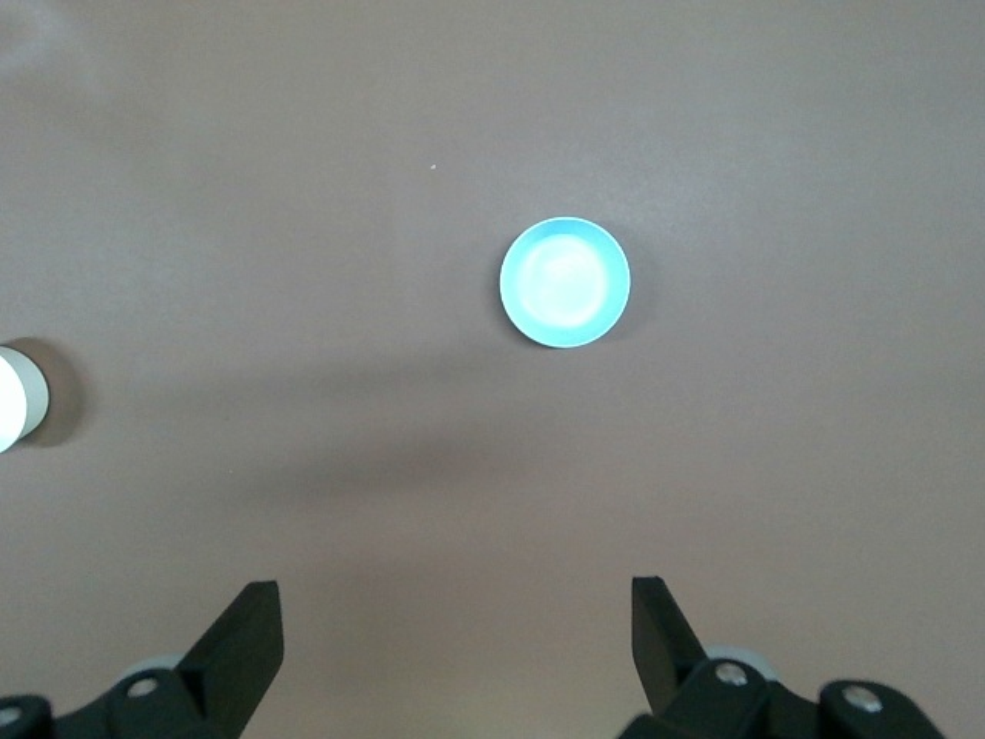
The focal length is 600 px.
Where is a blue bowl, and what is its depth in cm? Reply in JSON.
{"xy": [565, 282], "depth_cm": 58.8}
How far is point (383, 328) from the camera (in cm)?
61.1
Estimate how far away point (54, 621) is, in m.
0.681
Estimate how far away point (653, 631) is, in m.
0.126
